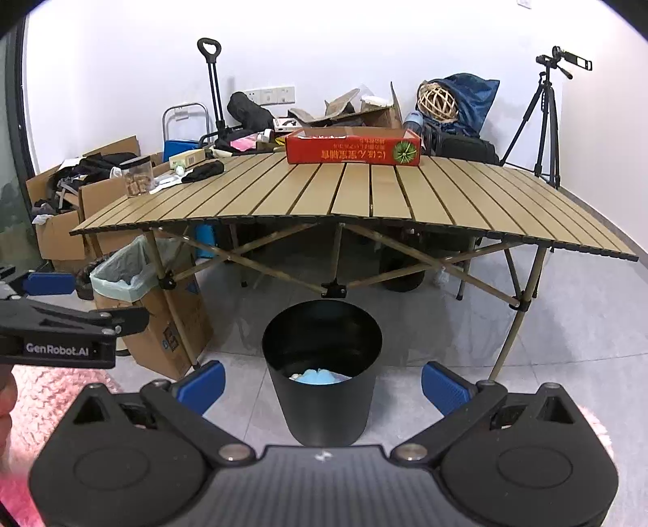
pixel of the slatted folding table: column 365, row 195
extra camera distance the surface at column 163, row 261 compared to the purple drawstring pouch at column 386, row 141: Not found.
